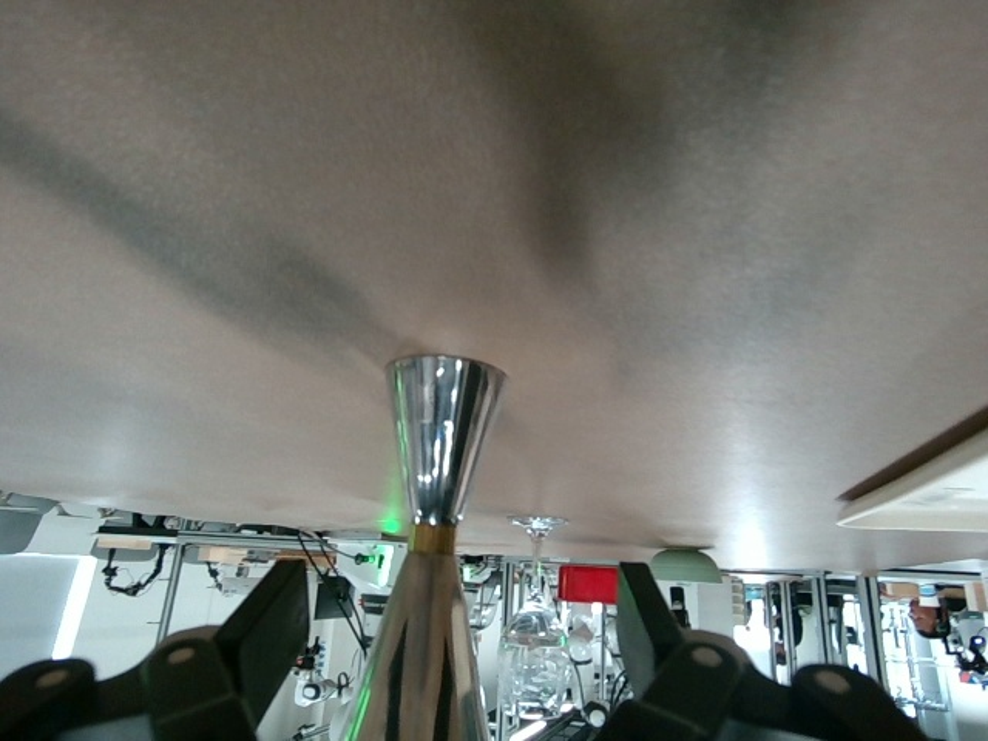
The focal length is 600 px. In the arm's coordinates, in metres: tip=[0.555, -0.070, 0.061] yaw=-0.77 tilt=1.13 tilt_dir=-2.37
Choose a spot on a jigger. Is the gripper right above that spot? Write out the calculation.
Jigger: at (439, 465)
Where the gripper would land: (461, 603)
Error right in the image ≈ -0.010 m
Error up in the image ≈ -0.006 m (measured in the arm's xy plane; from this camera angle, the point appears above the landing spot)
Image right, in the arm's axes = (cos(yaw), sin(yaw)) = (cos(-0.77), sin(-0.77)) = (0.718, -0.696)
Image up, in the arm's axes = (-sin(yaw), cos(yaw)) = (0.696, 0.718)
Move = error right * image right + error up * image up = -0.010 * (0.718, -0.696) + (-0.006) * (0.696, 0.718) = (-0.011, 0.003) m
Target = tip + move = (0.555, -0.070) + (-0.011, 0.003) = (0.544, -0.067) m
Distance to move = sqrt((-0.011)^2 + 0.003^2) = 0.011 m
Lined up (within 0.02 m)? 0.011 < 0.02, so yes
